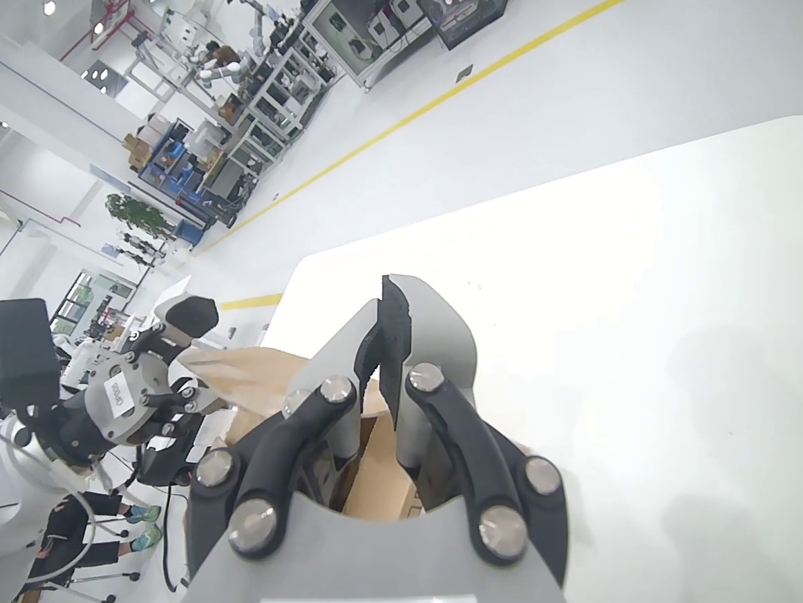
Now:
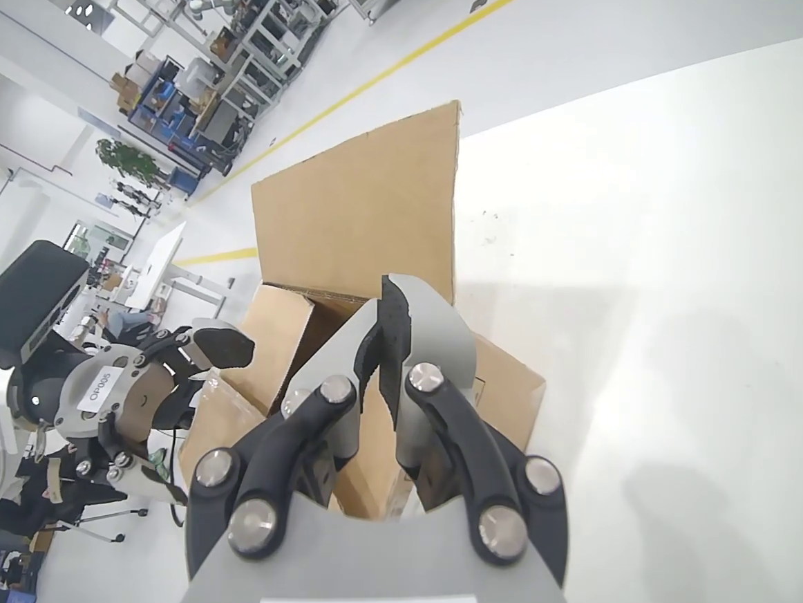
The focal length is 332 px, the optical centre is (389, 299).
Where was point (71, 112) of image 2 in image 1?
[83, 168]
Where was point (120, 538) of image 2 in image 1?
[111, 599]
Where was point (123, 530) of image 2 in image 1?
[114, 591]
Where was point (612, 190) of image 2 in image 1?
[576, 268]
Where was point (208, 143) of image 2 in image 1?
[214, 198]
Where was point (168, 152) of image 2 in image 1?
[175, 206]
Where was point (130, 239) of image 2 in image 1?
[134, 287]
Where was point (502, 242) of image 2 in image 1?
[484, 311]
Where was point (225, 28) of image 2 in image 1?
[232, 94]
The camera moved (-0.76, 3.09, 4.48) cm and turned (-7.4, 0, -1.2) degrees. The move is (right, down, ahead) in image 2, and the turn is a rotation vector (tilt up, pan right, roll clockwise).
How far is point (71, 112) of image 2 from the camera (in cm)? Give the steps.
Same point in image 1: (83, 168)
Lens distortion: too large to triangulate
Depth by eye: about 470.2 cm
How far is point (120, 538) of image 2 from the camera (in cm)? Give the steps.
Same point in image 1: (111, 599)
Lens distortion: too large to triangulate
Depth by eye: about 221.6 cm
